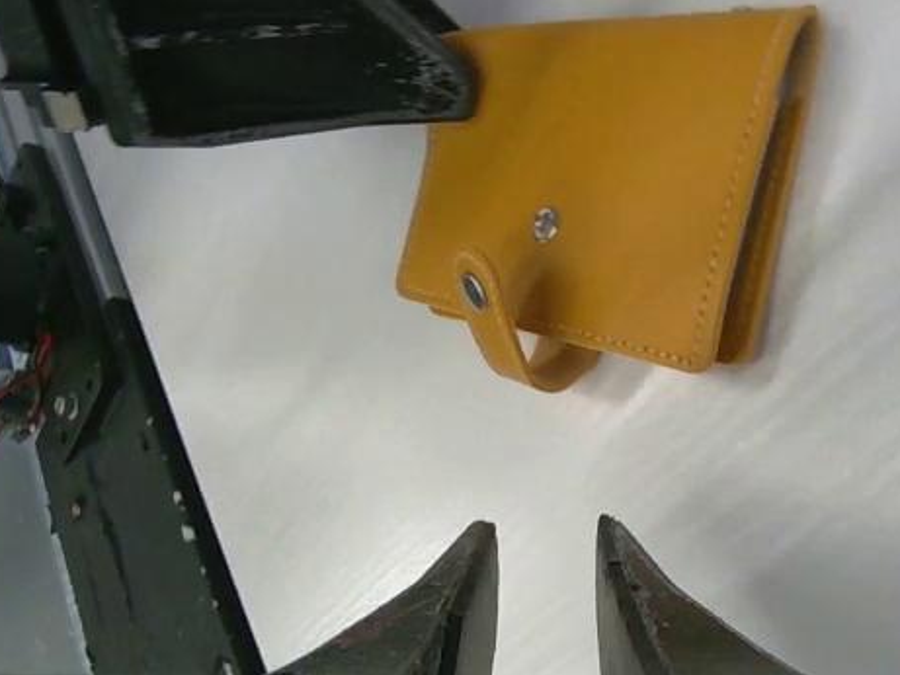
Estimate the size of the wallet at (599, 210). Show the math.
True span ≈ 8.6 cm
Edge pixels: (564, 388), (638, 18)
Span in the image = √((638 − 564)² + (388 − 18)²) = 377 px
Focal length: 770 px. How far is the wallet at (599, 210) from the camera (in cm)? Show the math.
Depth = focal length × true span / span in the image = 770 × 8.6 / 377 = 17.6 cm
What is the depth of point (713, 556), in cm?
17.0
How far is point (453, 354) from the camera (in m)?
0.225
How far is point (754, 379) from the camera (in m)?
0.165
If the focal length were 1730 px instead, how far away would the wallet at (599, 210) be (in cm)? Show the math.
Depth = focal length × true span / span in the image = 1730 × 8.6 / 377 = 39.5 cm
